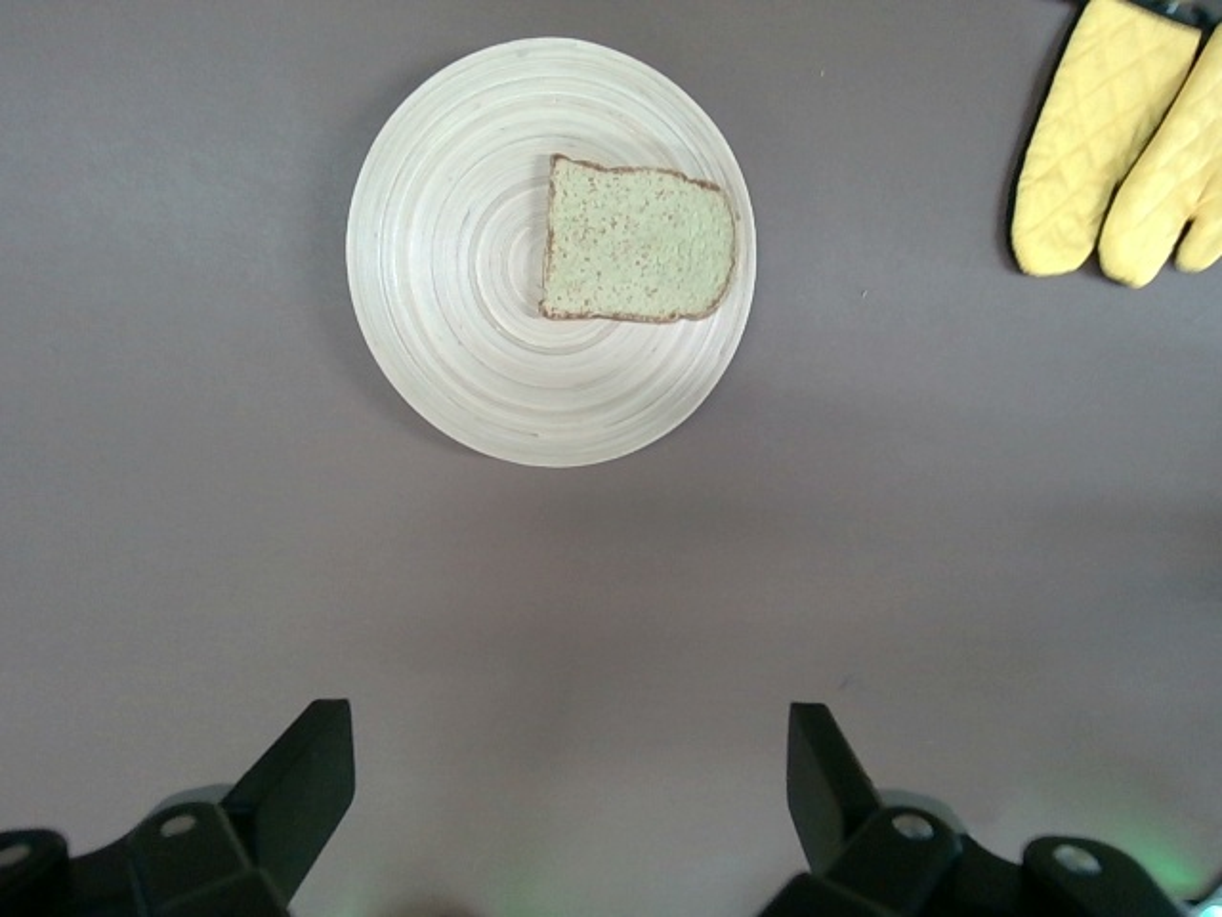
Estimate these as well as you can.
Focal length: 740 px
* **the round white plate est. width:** 29.7 centimetres
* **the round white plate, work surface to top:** 3.9 centimetres
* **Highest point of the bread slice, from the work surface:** 5.0 centimetres
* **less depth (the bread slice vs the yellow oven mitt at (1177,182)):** The bread slice
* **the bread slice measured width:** 13.9 centimetres
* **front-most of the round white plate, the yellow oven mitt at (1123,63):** The round white plate
